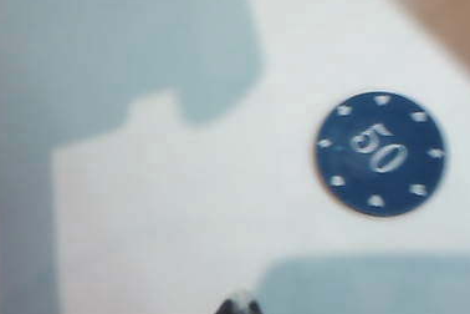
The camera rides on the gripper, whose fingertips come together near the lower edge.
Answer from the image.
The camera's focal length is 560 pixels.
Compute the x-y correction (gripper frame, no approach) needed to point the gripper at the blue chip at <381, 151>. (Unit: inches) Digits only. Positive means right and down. (1.3, 0.9)
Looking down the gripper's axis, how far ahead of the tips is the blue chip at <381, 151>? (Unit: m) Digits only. 0.070
